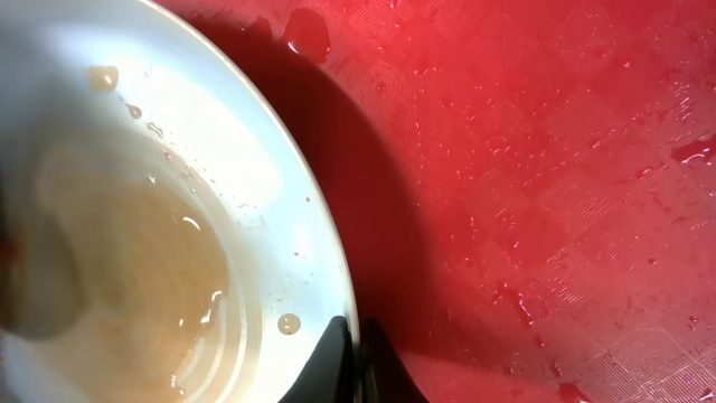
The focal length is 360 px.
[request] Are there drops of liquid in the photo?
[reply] Yes, there are.
[request] Distance from pixel 679,344 to the spot seen at 559,168 in centimeters? No need to be exact.
[reply] 5
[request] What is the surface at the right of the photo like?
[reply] It is a red surface with a faint checkered pattern.
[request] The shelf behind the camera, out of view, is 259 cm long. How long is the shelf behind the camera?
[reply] 259 cm
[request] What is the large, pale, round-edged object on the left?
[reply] It is a plate or shallow bowl with brownish liquid in it.
